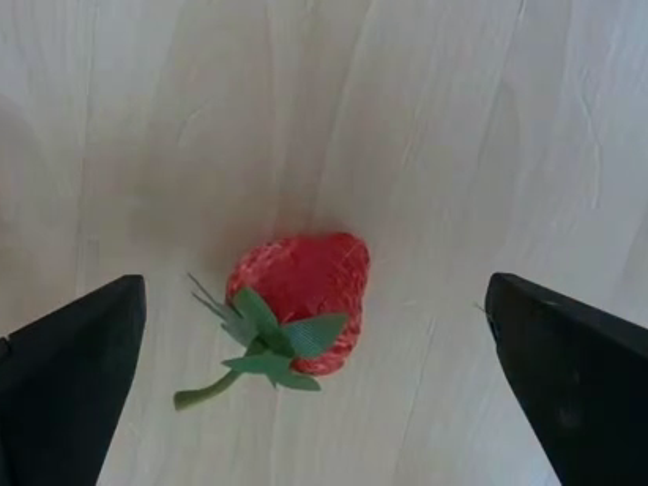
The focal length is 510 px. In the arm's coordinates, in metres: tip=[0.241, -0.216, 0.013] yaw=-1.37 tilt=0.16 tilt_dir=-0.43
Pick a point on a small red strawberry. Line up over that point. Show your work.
Small red strawberry: pixel (295, 305)
Spot straight below the gripper: (302, 296)
Gap right in the image ~ -0.002 m
Gap up in the image ~ -0.001 m
Image right, in the arm's axes = (cos(yaw), sin(yaw)) = (cos(-1.37), sin(-1.37)) = (0.199, -0.980)
Image up, in the arm's axes = (-sin(yaw), cos(yaw)) = (0.980, 0.199)
Move = gap right * image right + gap up * image up = -0.002 * (0.199, -0.980) + (-0.001) * (0.980, 0.199) = (-0.001, 0.002) m
New position = tip + move = (0.241, -0.216) + (-0.001, 0.002) = (0.240, -0.214) m
Length of the move = sqrt((-0.001)**2 + 0.002**2) = 0.002 m
Lined up to begin with (within 0.02 m)? 0.002 < 0.02, so yes
